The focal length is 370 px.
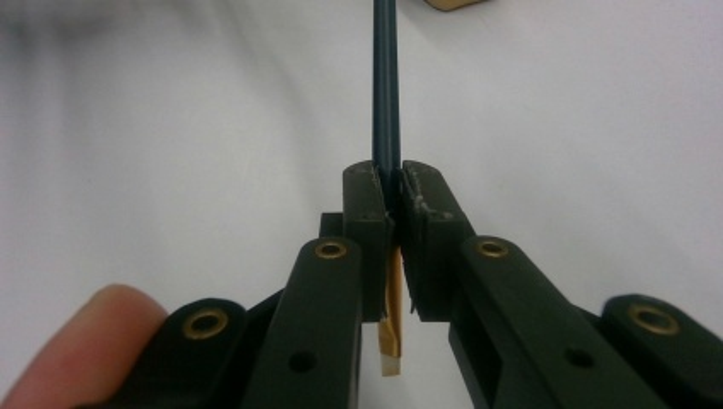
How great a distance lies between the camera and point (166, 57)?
0.748 feet

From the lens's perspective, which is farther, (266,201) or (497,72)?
(497,72)

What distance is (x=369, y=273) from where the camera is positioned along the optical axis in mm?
80

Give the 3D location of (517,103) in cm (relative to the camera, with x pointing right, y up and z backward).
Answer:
(8.8, 5.7, -20.9)

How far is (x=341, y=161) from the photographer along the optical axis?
189mm

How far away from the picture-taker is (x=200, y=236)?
0.553 feet

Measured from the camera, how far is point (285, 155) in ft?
0.624

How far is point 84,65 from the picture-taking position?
0.737 feet

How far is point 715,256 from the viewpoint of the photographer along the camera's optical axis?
163 millimetres

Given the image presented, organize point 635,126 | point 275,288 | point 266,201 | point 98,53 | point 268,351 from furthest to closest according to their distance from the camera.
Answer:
point 98,53, point 635,126, point 266,201, point 275,288, point 268,351

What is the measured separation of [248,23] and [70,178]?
14.1 cm

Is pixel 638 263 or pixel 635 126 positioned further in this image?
pixel 635 126

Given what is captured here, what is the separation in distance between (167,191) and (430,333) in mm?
139

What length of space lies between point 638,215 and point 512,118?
77 mm

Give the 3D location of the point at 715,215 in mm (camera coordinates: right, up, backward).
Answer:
(166, -5, -173)

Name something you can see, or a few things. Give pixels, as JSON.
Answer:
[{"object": "shaft", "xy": [386, 103]}]

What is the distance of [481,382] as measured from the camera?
0.214 ft

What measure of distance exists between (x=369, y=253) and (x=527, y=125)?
160mm
